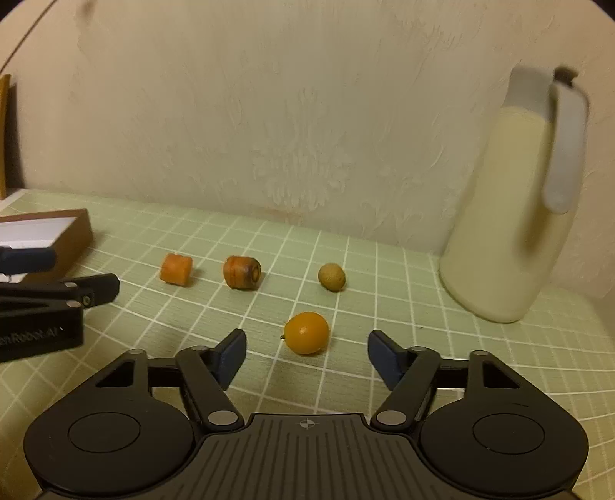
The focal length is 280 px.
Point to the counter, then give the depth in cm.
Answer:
(384, 277), 31.8 cm

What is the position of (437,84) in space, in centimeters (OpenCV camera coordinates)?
(15.8, -22.1, 27.3)

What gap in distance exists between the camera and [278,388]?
19.3 cm

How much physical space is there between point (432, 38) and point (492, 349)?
35.9cm

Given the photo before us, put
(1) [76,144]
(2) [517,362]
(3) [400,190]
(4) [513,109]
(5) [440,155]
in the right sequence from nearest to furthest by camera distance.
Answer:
1. (4) [513,109]
2. (2) [517,362]
3. (5) [440,155]
4. (3) [400,190]
5. (1) [76,144]

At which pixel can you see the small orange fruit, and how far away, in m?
(306, 333), 0.208 m

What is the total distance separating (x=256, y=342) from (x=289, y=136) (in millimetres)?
265

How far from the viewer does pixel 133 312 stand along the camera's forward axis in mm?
230

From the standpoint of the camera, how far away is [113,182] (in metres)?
0.44

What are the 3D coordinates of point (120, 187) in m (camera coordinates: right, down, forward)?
(-0.349, -0.146, 0.439)

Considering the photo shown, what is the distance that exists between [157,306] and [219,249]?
0.11 m

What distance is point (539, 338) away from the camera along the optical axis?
0.818 feet

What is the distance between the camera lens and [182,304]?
0.25m

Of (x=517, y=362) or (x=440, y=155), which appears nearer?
(x=517, y=362)

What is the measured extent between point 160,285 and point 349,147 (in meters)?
0.28

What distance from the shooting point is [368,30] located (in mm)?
252

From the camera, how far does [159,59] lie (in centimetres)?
30.5

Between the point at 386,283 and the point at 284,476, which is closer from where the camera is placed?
the point at 284,476

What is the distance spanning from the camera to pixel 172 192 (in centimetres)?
42.8
